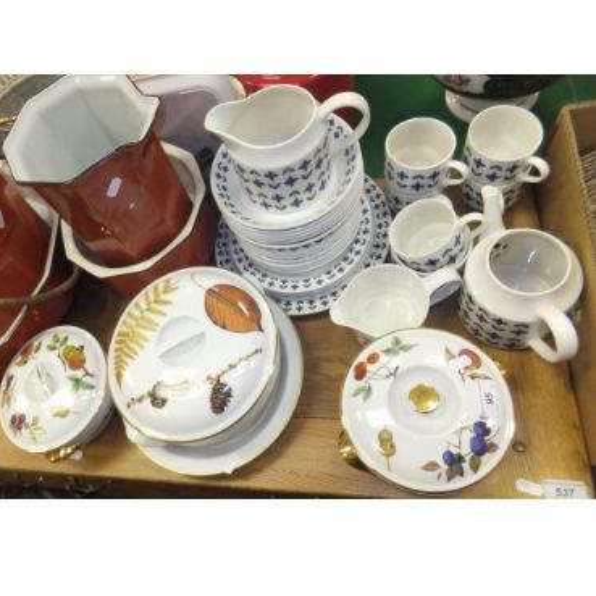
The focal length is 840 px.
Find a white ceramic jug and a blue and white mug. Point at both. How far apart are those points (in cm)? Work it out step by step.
White ceramic jug: pixel (280, 125), depth ~ 86.6 cm
Blue and white mug: pixel (432, 235), depth ~ 92.8 cm
Offset in the image plane ~ 20.5 cm
Depth offset = 92.8 - 86.6 = 6.2 cm
Total distance = sqrt(offset in the image plane**2 + depth offset**2) = sqrt(20.5**2 + 6.2**2) = 21.4 cm
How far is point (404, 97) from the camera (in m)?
1.088
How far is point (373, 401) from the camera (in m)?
0.775
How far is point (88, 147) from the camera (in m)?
0.921
